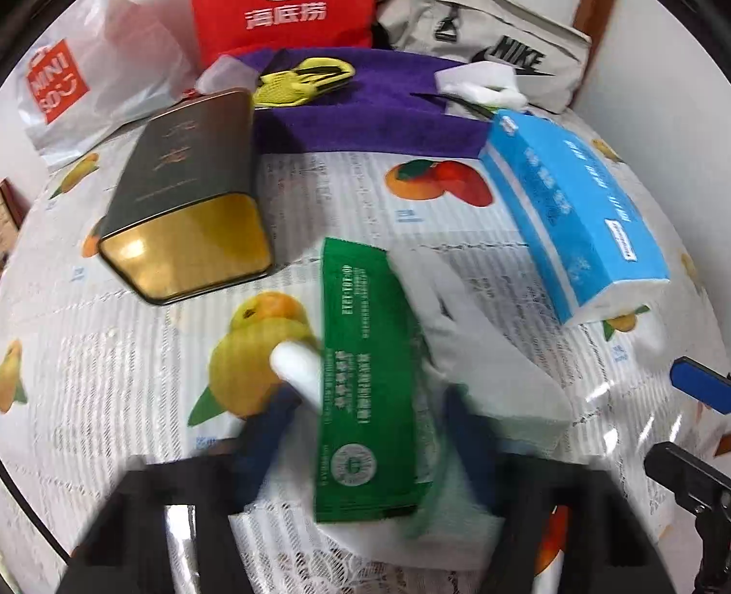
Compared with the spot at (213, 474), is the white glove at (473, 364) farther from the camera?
yes
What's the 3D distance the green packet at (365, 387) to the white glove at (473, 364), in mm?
Approximately 49mm.
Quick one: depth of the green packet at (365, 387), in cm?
Around 11.1cm.
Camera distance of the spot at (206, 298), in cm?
The spot at (206, 298) sits about 14.3cm away.
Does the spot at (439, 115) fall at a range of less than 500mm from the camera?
yes
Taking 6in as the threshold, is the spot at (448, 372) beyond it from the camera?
no
